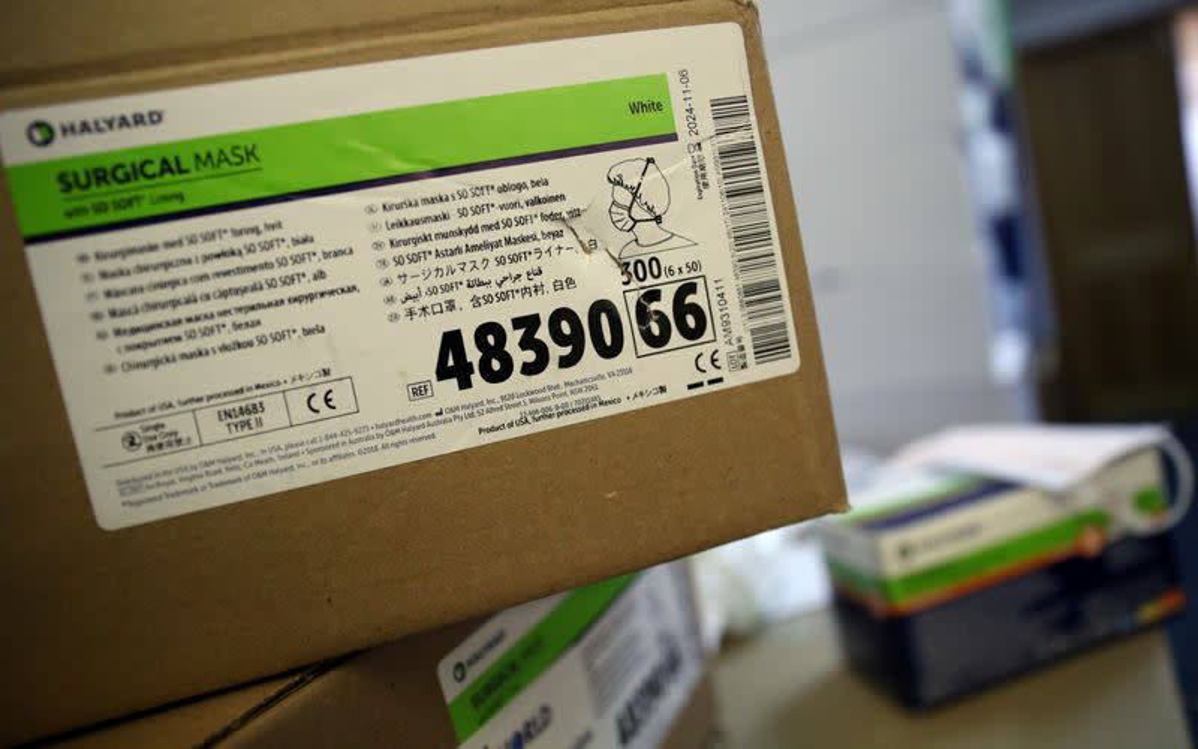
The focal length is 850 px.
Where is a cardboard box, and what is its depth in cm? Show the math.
Location: (996, 577)
Opposite edges: (837, 616), (1167, 538)
Apparent size = √((1167 - 837)² + (616 - 538)²) = 339 px
Actual size ≈ 18.0 cm
Depth = focal length × actual size / apparent size = 850 × 18.0 / 339 = 45.1 cm
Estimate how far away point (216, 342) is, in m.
0.235
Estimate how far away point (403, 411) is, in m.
0.246
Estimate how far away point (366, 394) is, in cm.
24.4
